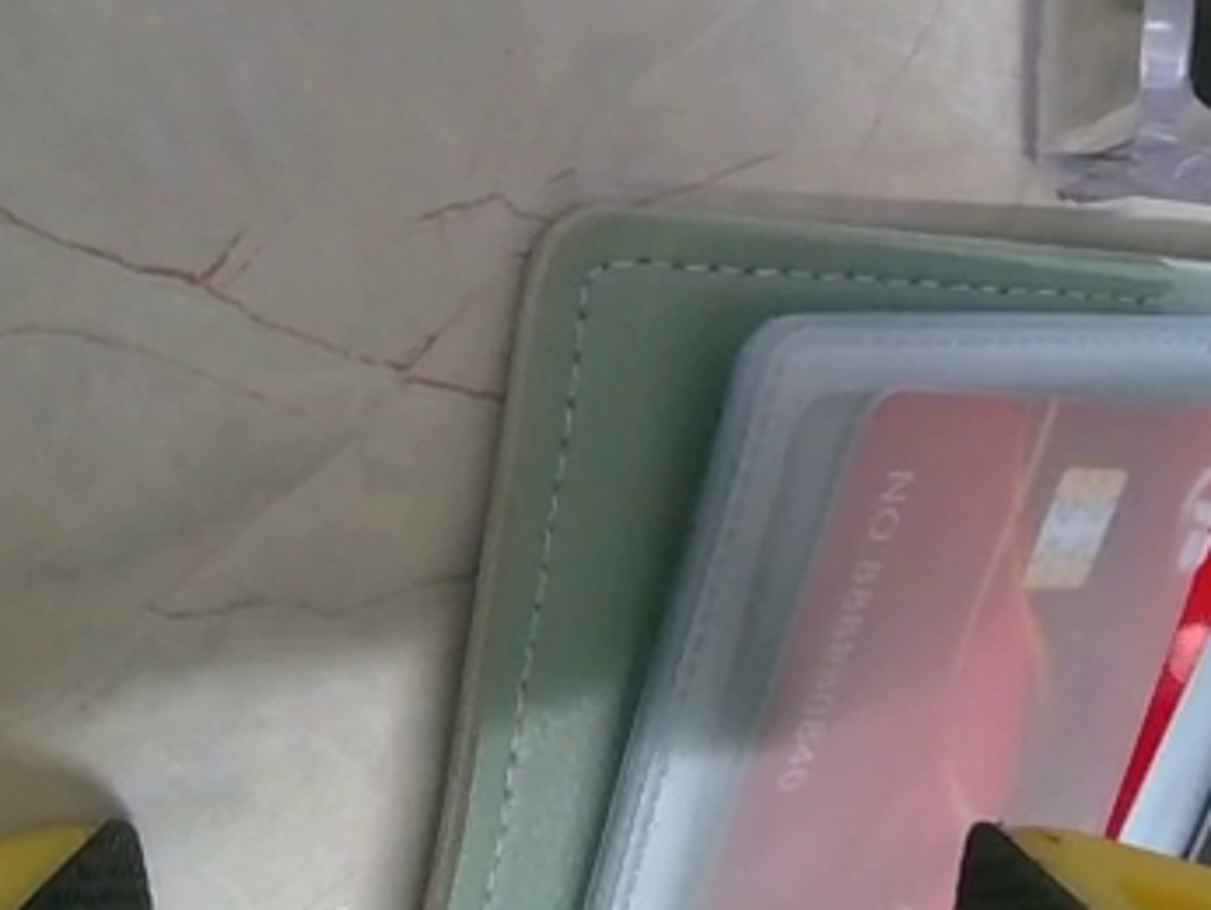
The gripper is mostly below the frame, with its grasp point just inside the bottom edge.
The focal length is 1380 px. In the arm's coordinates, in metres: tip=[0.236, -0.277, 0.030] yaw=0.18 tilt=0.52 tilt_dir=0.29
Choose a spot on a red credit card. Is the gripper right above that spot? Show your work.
Red credit card: at (946, 726)
Going straight down, the gripper lands at: (475, 803)
Offset right in the image ≈ 0.039 m
Offset up in the image ≈ -0.003 m
Image right, in the arm's axes = (cos(yaw), sin(yaw)) = (cos(0.18), sin(0.18)) = (0.984, 0.179)
Image up, in the arm's axes = (-sin(yaw), cos(yaw)) = (-0.179, 0.984)
Move = offset right × image right + offset up × image up = 0.039 × (0.984, 0.179) + (-0.003) × (-0.179, 0.984) = (0.039, 0.004) m
Target = tip + move = (0.236, -0.277) + (0.039, 0.004) = (0.275, -0.273) m
Distance to move = √(0.039² + 0.004²) = 0.039 m
Lined up (within 0.02 m)? 0.039 ≥ 0.02, so no
